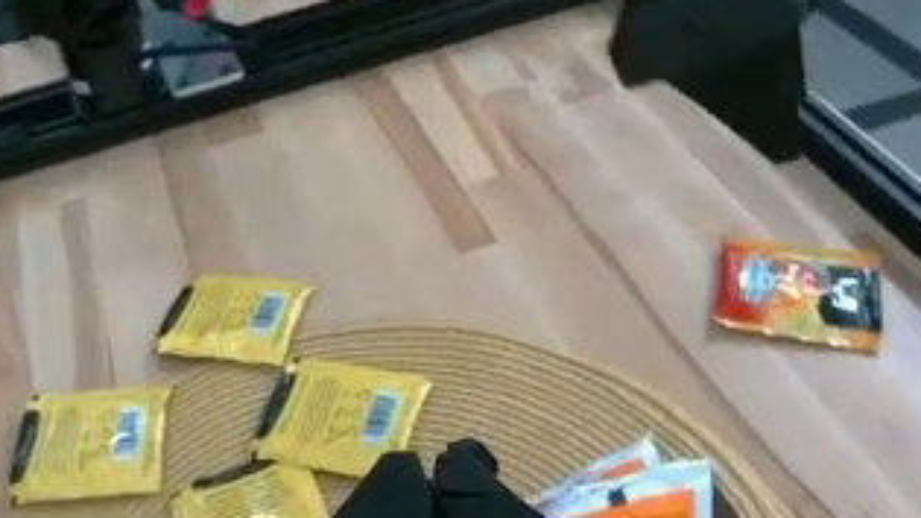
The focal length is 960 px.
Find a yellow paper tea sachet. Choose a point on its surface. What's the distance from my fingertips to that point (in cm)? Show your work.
Where the fingertips would meet: at (440, 503), depth ≈ 10.9 cm
Yellow paper tea sachet: at (92, 437), depth ≈ 46.8 cm
Forward = object depth − fingertip depth = 46.8 − 10.9 = 35.9 cm
Right of the fingertips ≈ -13.6 cm
Down from the fingertips ≈ 2.9 cm
Total distance = √(forward² + right² + down²) = √(35.9² + (-13.6)² + 2.9²) = 38.5 cm
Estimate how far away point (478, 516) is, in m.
0.09
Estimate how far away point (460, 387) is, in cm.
46.3
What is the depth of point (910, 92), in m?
1.91
